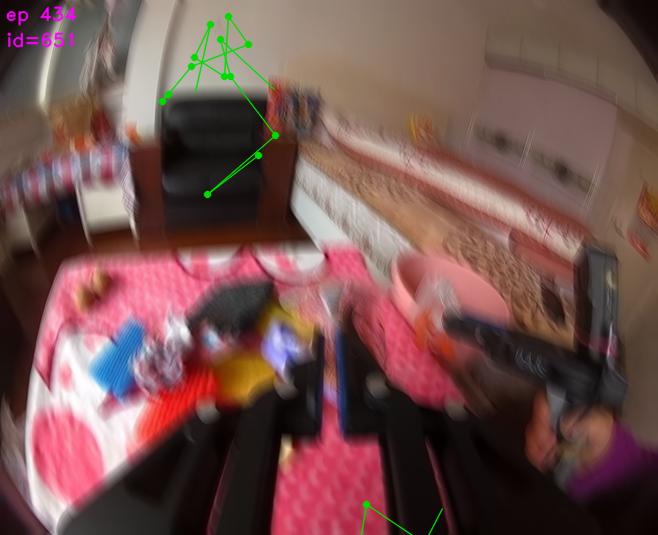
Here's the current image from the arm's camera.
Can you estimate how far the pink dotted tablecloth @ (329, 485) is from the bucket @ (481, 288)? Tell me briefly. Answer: 0.430 m
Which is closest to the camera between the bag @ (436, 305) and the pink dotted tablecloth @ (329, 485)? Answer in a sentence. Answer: The closer one is the pink dotted tablecloth.
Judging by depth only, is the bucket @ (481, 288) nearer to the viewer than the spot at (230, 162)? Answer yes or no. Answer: yes
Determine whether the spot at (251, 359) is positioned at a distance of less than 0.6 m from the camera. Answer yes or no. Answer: yes
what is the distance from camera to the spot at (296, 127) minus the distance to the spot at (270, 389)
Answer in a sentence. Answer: The spot at (296, 127) is 1.457 m farther back.
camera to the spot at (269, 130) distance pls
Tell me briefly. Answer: Estimated at 1.413 m.
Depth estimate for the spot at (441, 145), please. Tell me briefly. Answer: 2.288 m, roughly.
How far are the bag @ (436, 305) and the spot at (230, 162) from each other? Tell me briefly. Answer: Roughly 1.393 m in a straight line.
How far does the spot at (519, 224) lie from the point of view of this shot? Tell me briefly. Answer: Looks like 0.566 m.
